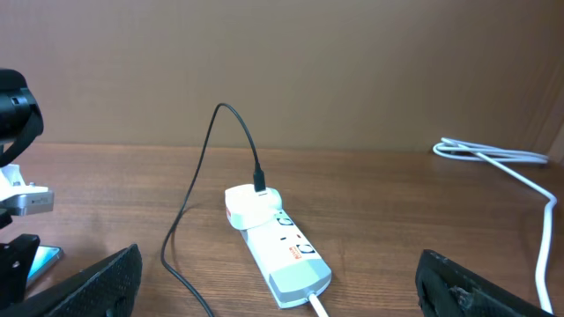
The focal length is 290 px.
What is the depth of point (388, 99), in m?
0.60
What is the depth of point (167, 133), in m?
0.65
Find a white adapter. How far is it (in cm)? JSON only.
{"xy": [293, 265], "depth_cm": 30.2}
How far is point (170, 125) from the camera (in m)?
0.65
